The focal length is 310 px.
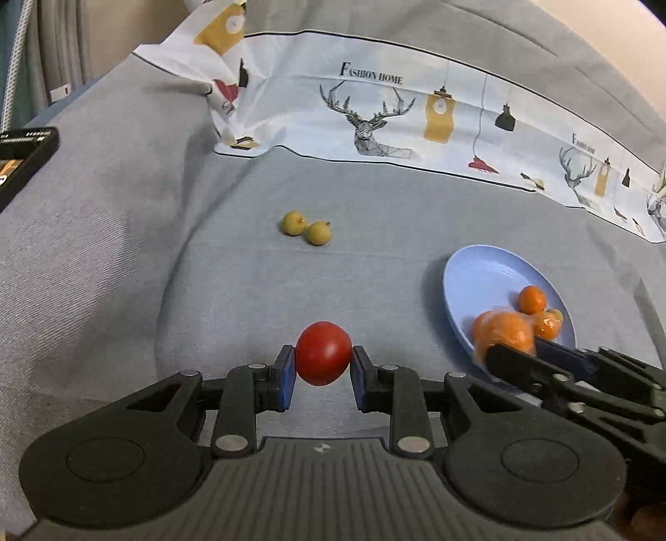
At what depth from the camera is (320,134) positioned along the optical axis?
0.527 metres

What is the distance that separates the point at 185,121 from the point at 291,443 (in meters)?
0.329

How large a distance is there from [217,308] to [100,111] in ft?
0.709

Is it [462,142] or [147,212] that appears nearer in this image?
[147,212]

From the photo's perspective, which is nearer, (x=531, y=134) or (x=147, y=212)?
(x=147, y=212)

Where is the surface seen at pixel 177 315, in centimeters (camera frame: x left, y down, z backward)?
(13.6, 3.3, -25.9)

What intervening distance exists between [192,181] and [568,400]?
42.4cm

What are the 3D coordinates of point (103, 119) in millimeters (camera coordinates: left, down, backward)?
(185, -133, -182)

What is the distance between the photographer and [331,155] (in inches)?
19.14

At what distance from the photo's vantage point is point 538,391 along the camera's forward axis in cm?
12.1

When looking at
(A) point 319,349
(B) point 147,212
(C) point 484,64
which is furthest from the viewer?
(C) point 484,64

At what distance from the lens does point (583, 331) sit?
32.6 centimetres

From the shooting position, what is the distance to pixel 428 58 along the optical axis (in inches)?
18.72

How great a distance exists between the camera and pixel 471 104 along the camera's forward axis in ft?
1.747

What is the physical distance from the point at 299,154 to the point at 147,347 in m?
0.368

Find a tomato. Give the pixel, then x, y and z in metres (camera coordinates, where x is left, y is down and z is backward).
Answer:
(324, 353), at (0.001, 0.034, -0.141)

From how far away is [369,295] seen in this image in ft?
1.041

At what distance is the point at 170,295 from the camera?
0.271 meters
